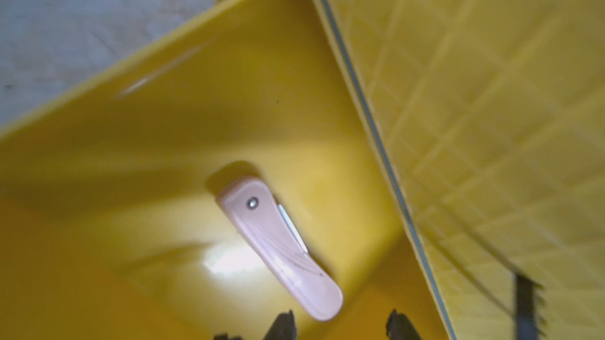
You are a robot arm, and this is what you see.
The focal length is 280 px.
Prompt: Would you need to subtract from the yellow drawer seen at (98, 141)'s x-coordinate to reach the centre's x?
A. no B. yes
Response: A

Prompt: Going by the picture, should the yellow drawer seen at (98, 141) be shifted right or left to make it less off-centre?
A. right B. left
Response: A

